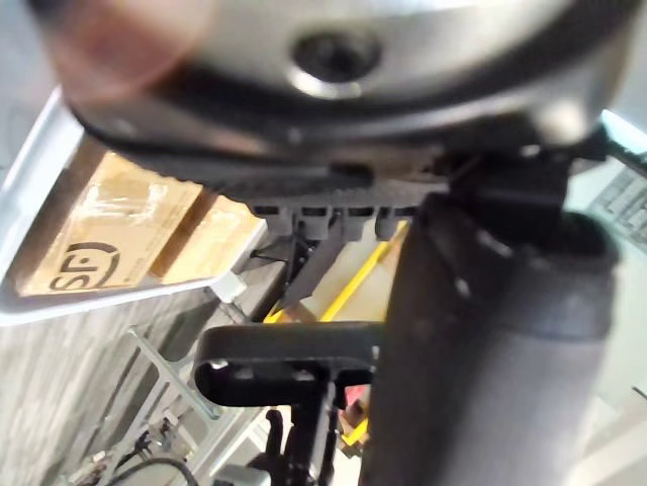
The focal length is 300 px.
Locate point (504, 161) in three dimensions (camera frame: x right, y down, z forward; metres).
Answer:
(0.030, -0.017, 0.054)

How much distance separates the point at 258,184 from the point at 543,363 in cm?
6.4

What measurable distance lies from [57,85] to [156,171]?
0.29 meters

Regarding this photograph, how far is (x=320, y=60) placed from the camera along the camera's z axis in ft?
0.15

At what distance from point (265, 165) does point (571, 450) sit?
0.08m

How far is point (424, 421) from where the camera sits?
55 mm

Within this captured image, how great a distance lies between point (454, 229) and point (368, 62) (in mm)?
29

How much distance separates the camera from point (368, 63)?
4.4 centimetres

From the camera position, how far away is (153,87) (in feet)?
0.16

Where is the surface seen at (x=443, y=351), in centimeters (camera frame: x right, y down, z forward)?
(1.8, 1.6, 5.1)

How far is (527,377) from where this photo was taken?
4.7 cm

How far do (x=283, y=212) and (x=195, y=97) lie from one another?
0.07m

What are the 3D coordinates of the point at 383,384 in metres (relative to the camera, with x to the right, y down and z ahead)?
(0.010, 0.027, 0.065)

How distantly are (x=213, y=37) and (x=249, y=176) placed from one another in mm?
26

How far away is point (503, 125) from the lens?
0.160ft

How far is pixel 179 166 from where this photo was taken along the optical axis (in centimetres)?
6.2

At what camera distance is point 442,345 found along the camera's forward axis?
0.05m

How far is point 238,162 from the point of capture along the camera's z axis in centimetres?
5.9
